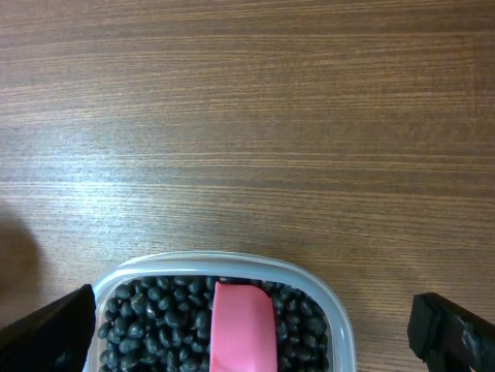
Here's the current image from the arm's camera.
- how far do the fingers have to go forward to get to the pink scoop
- 2.1 inches.
- is the gripper right of the bowl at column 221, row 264
Write 1 for yes and 0 for no.
- 1
- Sideways, where's the pink scoop compared to the fingertips?
- 0.3 inches left.
- Work out how far the bowl is from the camera's viewpoint.
- 7.3 inches.
- Would you say the end effector should go up or down, in its camera view, to point directly at the pink scoop?
- Down.
